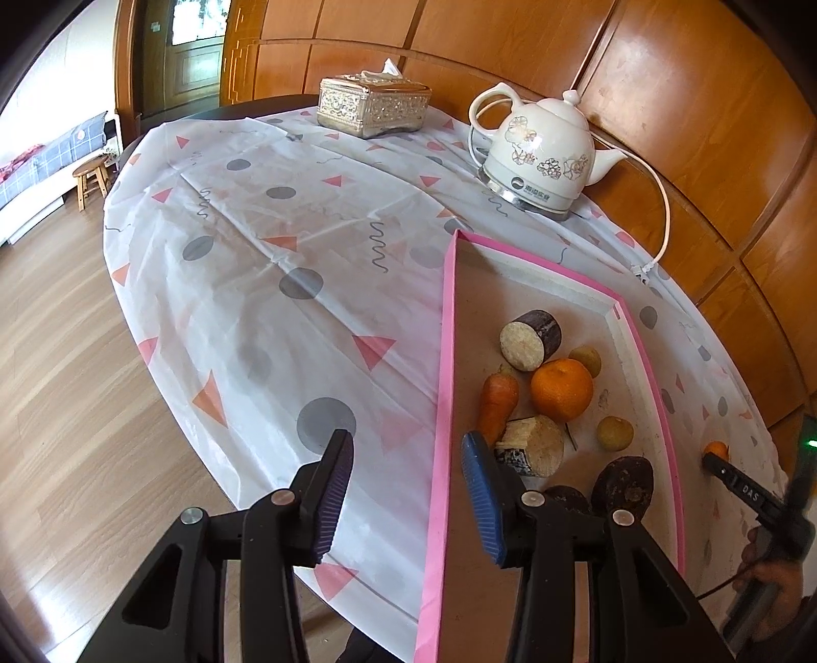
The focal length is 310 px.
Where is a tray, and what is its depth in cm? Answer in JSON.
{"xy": [443, 367], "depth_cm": 17.1}
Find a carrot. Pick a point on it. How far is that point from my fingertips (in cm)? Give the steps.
Where the fingertips would meet: at (405, 436), depth ≈ 13.1 cm
Carrot: at (498, 401), depth ≈ 16.6 cm
Ahead = object depth - fingertip depth = 16.6 - 13.1 = 3.5 cm
Right of the fingertips ≈ 5.1 cm
Down from the fingertips ≈ -0.9 cm
Total distance = √(ahead² + right² + down²) = √(3.5² + 5.1² + (-0.9)²) = 6.3 cm
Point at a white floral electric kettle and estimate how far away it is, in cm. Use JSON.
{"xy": [542, 153], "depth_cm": 31.3}
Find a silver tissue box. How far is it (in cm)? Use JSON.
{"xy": [373, 105], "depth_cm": 36.1}
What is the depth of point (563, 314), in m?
0.257
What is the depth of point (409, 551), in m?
0.134
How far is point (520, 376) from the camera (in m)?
0.201
